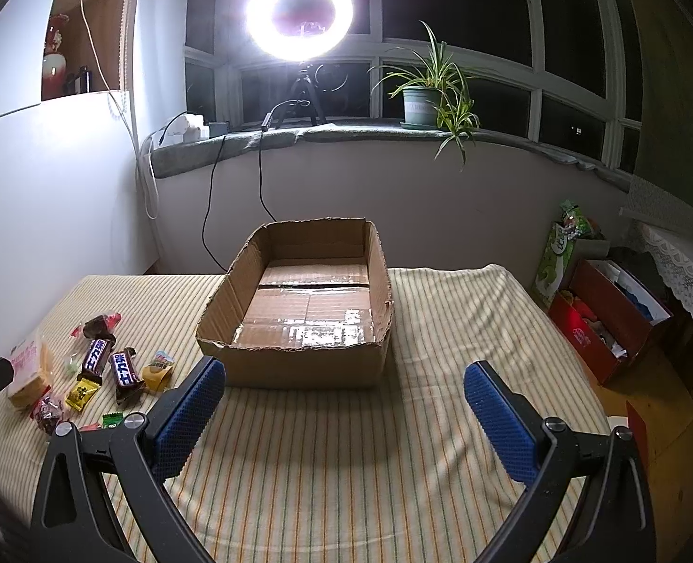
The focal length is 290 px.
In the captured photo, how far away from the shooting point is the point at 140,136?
1.885 ft

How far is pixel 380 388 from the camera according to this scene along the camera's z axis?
253 mm

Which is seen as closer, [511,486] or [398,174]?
[511,486]

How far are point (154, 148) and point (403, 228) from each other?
2.358 feet

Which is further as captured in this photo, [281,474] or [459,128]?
[459,128]

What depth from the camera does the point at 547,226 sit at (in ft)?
2.28

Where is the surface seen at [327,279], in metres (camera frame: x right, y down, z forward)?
(-0.026, -0.003, 0.398)

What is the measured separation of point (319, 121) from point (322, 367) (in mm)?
669

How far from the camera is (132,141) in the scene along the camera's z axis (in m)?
0.56

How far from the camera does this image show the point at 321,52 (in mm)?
578

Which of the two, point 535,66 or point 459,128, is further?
point 535,66

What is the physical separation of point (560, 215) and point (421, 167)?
0.47 m

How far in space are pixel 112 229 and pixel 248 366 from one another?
24.44 inches

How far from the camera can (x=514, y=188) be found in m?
0.65

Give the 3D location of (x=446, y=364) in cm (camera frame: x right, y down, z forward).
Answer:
(10.1, 8.4, 27.5)

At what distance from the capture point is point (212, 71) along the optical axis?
0.98 meters

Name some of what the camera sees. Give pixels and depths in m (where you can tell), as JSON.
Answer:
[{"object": "striped cloth", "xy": [341, 475], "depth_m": 0.181}, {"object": "red box", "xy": [609, 311]}]

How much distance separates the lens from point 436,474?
0.18 m
